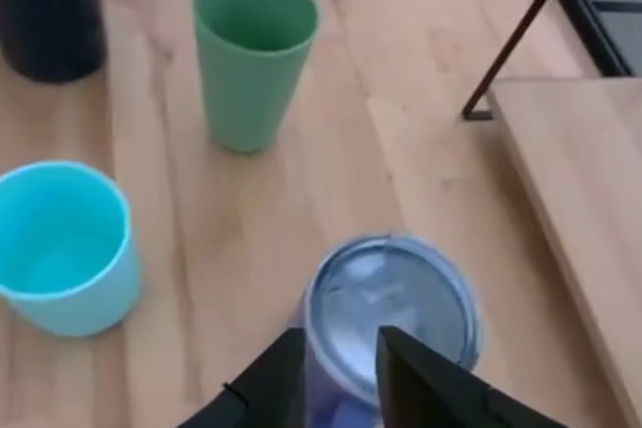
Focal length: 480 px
claw tip to the green cup located at (250, 62) distance: 24.5 centimetres
